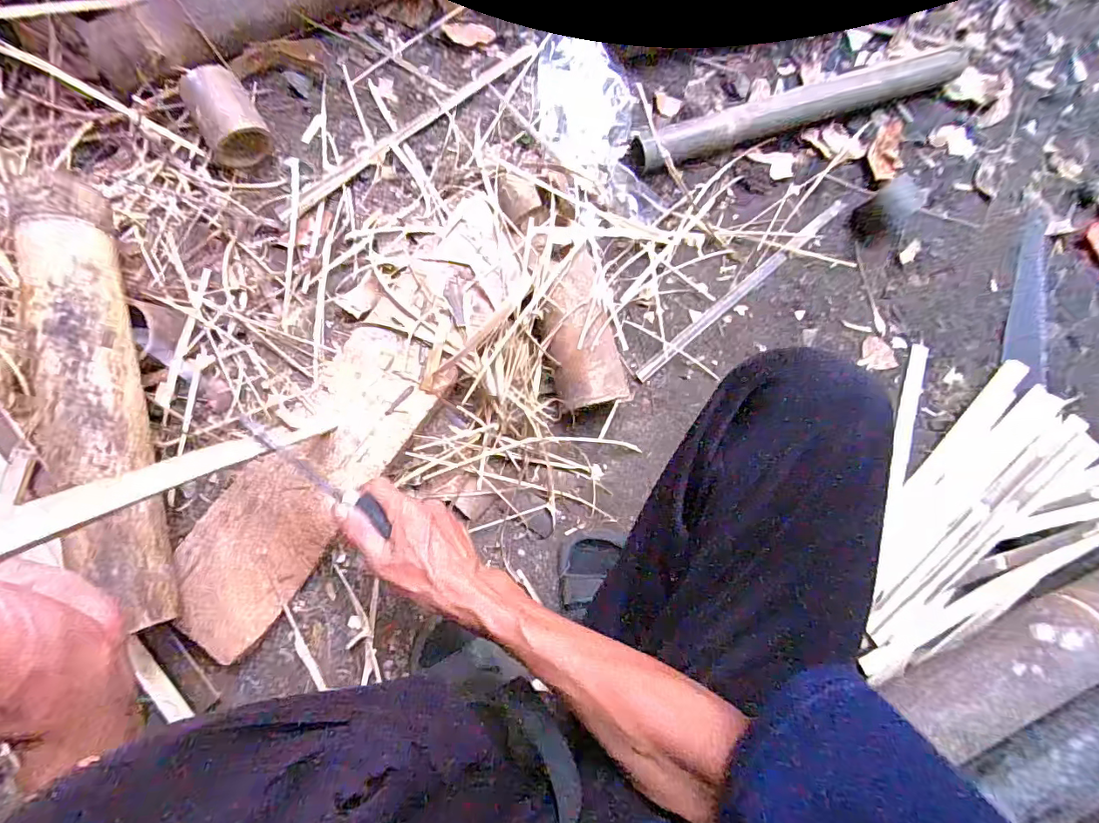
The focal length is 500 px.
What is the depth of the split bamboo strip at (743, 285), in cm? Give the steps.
Endpoints: (638, 378), (843, 204)
Actual size ~ 35.7 cm
Size in pixels = sqrt((843 - 638)**2 + (378 - 204)**2) = 269 px
Distance from the camera = focal length * actual size / size in pixels = 500 * 35.7 / 269 = 66.4 cm
